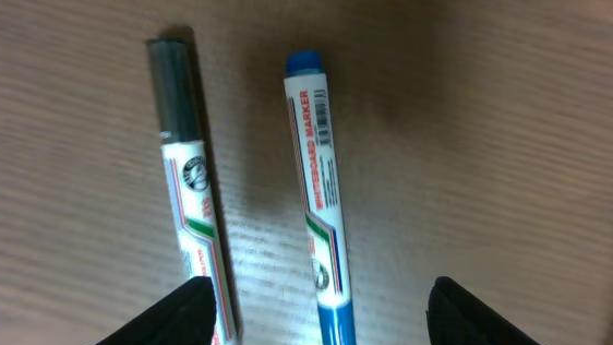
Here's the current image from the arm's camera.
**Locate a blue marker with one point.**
<319, 192>

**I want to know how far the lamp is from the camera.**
Not found.

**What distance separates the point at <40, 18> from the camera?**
14.0 cm.

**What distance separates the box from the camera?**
No box in view.

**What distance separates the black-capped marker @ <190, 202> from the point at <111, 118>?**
4.9 cm.

